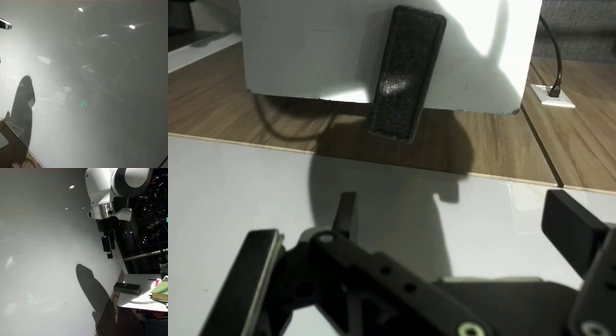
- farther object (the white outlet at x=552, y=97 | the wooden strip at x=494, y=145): white outlet
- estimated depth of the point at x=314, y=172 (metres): 0.558
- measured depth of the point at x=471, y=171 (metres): 0.586
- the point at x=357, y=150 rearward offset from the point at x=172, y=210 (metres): 0.159
